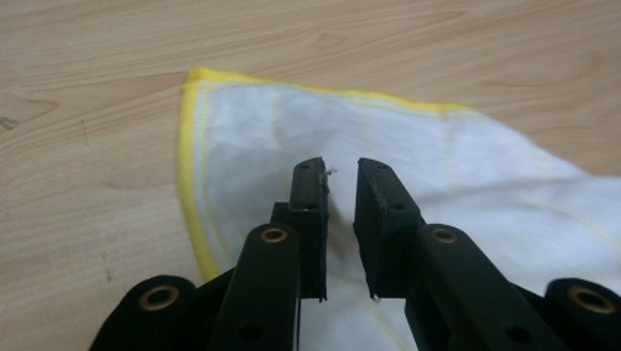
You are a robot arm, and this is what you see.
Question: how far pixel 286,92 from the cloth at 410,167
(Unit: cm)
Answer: Straight line: 7.6 centimeters.

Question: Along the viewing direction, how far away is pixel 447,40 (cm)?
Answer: 20.3 centimeters or so.

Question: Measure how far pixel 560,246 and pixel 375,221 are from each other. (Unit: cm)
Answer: approx 12.5 centimeters

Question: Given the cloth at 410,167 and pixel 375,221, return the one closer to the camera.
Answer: Pixel 375,221 is closest.

